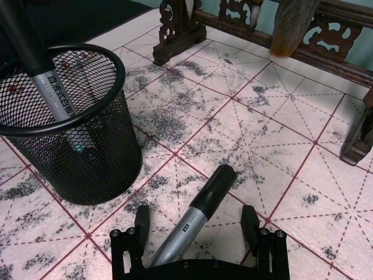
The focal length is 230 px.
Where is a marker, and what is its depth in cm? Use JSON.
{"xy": [205, 199], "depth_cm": 17.7}
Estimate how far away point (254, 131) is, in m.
0.239
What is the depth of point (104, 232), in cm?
17.8
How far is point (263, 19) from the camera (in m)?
0.319
